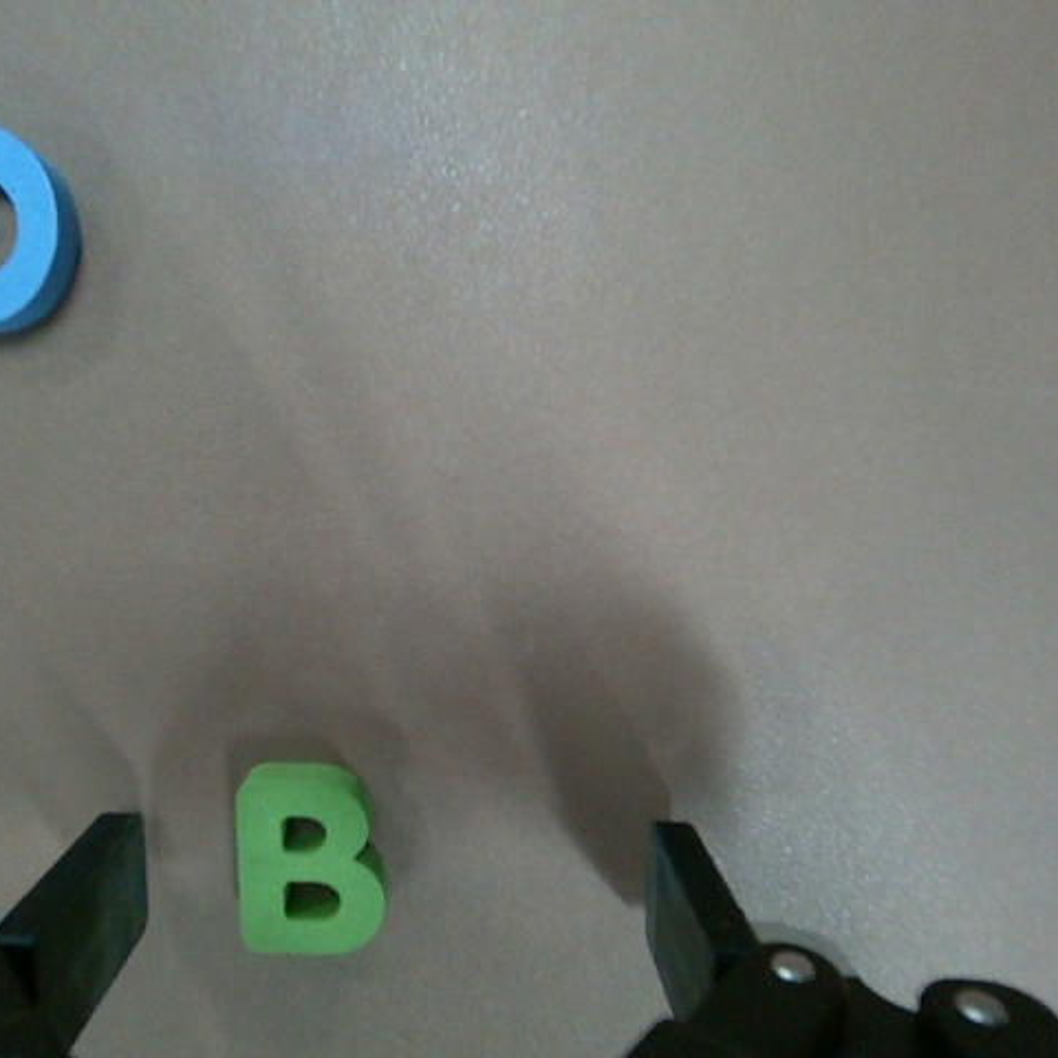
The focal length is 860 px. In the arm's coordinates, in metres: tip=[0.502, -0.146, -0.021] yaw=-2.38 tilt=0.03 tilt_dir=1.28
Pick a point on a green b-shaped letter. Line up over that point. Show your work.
Green b-shaped letter: pixel (309, 869)
Where the gripper would land: (398, 861)
Error right in the image ≈ -0.013 m
Error up in the image ≈ 0.010 m
Image right, in the arm's axes = (cos(yaw), sin(yaw)) = (cos(-2.38), sin(-2.38)) = (-0.724, -0.690)
Image up, in the arm's axes = (-sin(yaw), cos(yaw)) = (0.690, -0.724)
Move = error right * image right + error up * image up = -0.013 * (-0.724, -0.690) + 0.010 * (0.690, -0.724) = (0.016, 0.002) m
Goal = tip + move = (0.502, -0.146) + (0.016, 0.002) = (0.518, -0.144) m
Distance to move = sqrt(0.016^2 + 0.002^2) = 0.016 m
Lined up already (within 0.02 m)? 0.016 < 0.02, so yes
